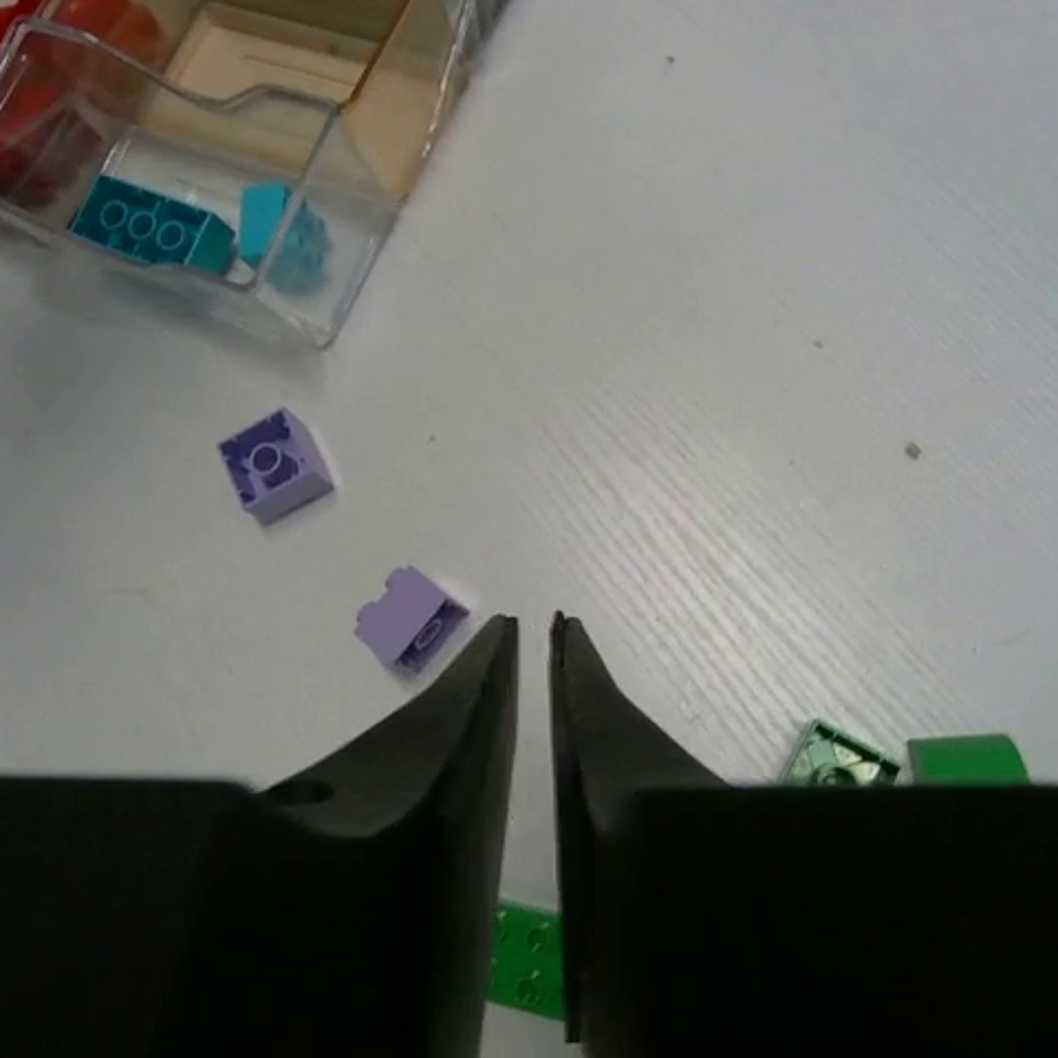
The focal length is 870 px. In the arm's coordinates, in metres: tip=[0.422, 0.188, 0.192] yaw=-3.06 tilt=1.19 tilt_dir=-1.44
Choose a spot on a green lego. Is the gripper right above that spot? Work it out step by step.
Green lego: at (523, 981)
Going straight down, the gripper lands at: (615, 729)
Gap right in the image ≈ -0.032 m
Gap up in the image ≈ -0.084 m
Image right, in the arm's axes = (cos(yaw), sin(yaw)) = (cos(-3.06), sin(-3.06)) = (-0.997, -0.082)
Image up, in the arm's axes = (-sin(yaw), cos(yaw)) = (0.082, -0.997)
Move = gap right * image right + gap up * image up = -0.032 * (-0.997, -0.082) + (-0.084) * (0.082, -0.997) = (0.025, 0.086) m
New position = tip + move = (0.422, 0.188) + (0.025, 0.086) = (0.447, 0.274) m
Distance to move = sqrt(0.025^2 + 0.086^2) = 0.090 m
Lined up (within 0.02 m)? 0.090 >= 0.02, so no
